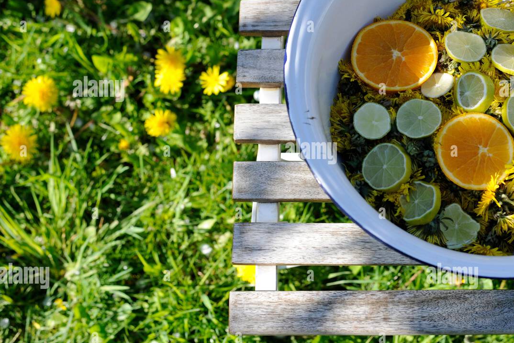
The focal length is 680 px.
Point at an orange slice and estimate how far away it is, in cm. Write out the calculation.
Position in the image: (394, 55)
Opposite edges: (352, 53), (437, 57)
Size in the image = √((437 - 352)² + (57 - 53)²) = 85 px
Actual size ≈ 7.7 cm
Distance from the camera = focal length · actual size / size in the image = 680 · 7.7 / 85 = 61.6 cm
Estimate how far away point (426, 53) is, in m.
0.614
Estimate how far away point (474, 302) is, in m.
0.612
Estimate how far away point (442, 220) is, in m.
0.587
